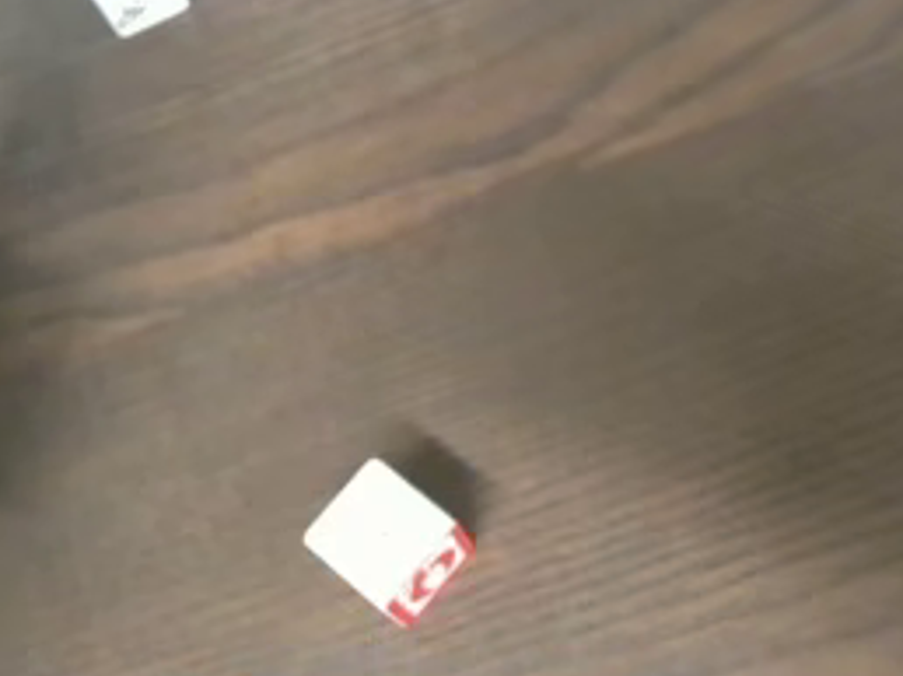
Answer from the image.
For a two-finger grasp, how wide is the red-and-white block at pixel (386, 537)? Roughly is fine. -> 4 cm.
